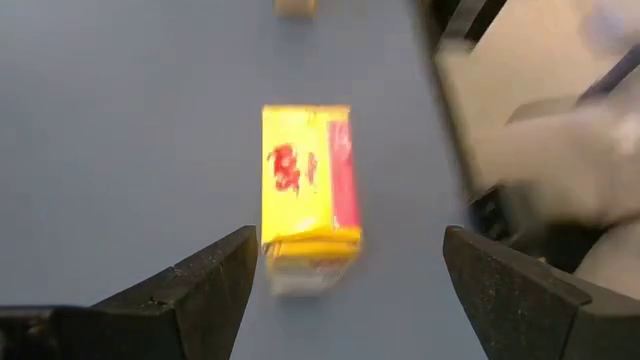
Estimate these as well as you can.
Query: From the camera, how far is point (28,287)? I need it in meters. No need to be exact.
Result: Depth: 0.22 meters.
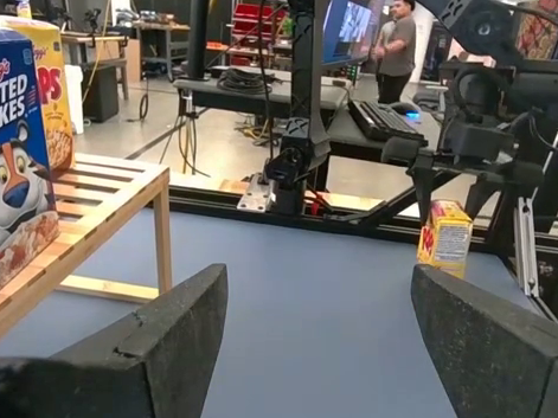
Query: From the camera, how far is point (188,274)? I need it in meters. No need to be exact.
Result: Depth: 0.52 meters.
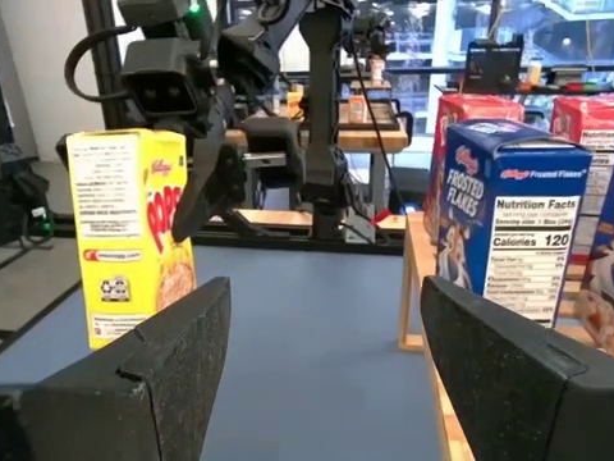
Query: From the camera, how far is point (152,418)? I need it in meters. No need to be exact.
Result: Depth: 0.06 meters.
